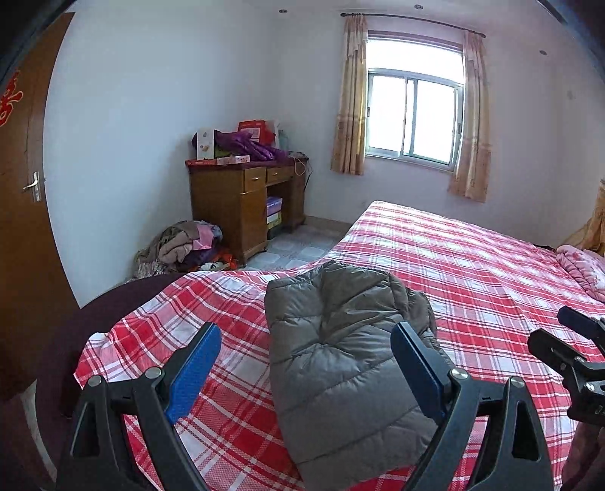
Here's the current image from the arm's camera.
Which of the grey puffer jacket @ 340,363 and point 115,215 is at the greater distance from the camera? Point 115,215
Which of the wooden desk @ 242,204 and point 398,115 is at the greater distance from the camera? Point 398,115
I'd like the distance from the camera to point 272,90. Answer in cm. 223.1 cm
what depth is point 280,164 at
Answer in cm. 195.3 cm
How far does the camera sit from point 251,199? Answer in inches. 66.5 in
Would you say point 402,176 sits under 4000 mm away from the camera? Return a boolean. True
